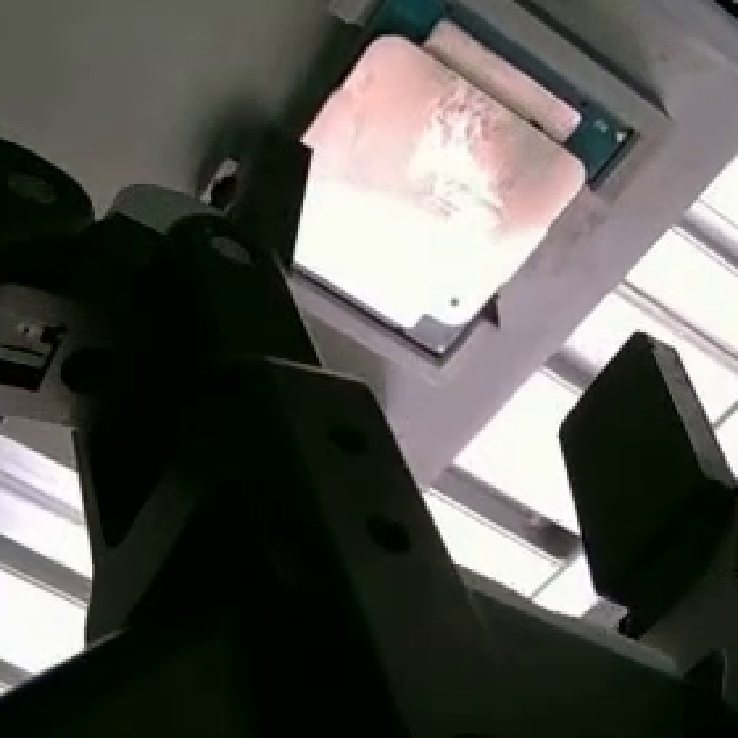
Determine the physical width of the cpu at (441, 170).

About 4.3 cm.

